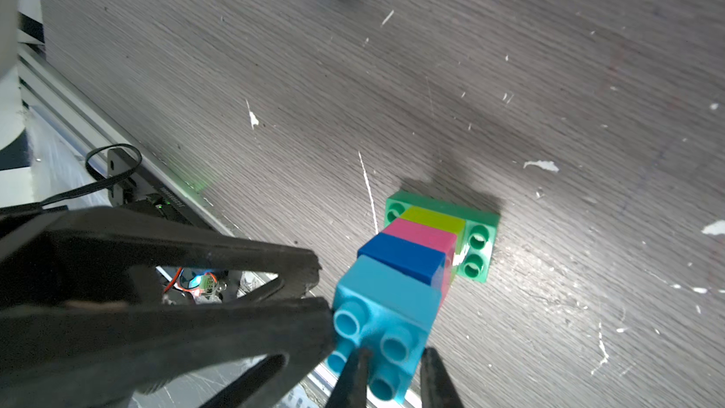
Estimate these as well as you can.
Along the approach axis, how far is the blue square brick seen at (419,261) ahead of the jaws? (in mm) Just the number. 28
